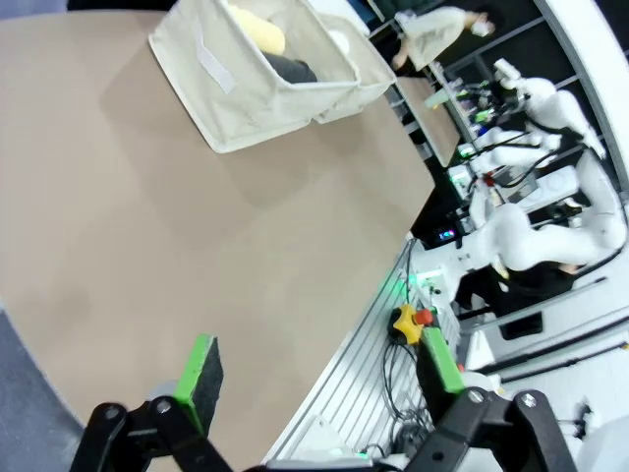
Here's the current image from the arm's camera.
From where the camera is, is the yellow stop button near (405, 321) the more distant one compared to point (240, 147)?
yes
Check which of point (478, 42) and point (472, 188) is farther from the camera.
I'd go with point (478, 42).
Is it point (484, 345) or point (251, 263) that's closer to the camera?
Looks like point (251, 263).
